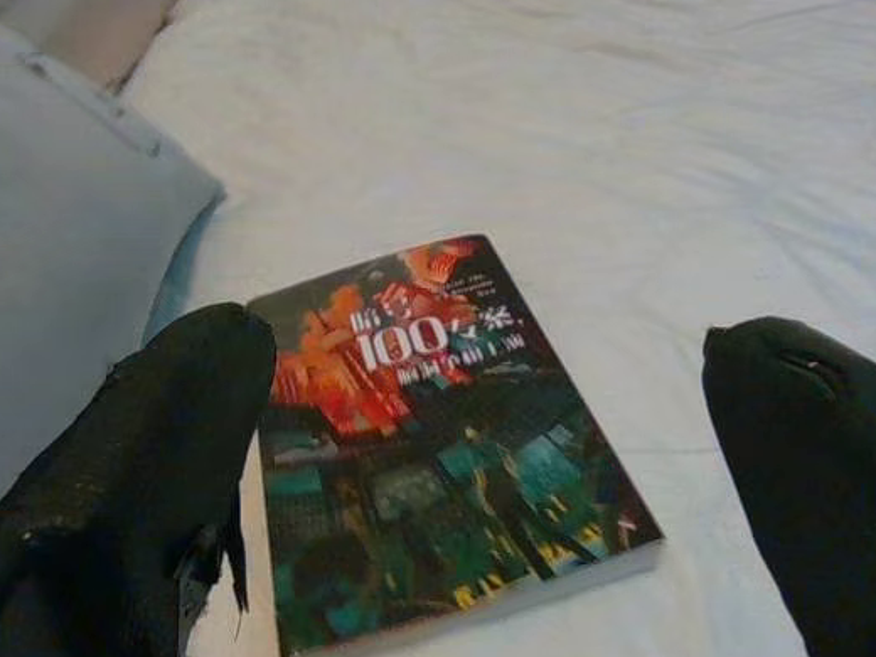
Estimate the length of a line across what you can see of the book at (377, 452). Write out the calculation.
Real size ≈ 14.5 cm
Endpoints: (264, 484), (579, 396)
Size in the image = √((579 - 264)² + (484 - 396)²) = 327 px
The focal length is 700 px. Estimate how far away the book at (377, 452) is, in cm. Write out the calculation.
Distance from the camera = focal length × real size / size in the image = 700 × 14.5 / 327 = 31.0 cm
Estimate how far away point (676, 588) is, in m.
0.265
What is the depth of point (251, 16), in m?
0.806
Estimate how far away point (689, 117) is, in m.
0.532
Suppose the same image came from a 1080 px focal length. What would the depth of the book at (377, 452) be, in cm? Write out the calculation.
Distance from the camera = focal length × real size / size in the image = 1080 × 14.5 / 327 = 47.9 cm
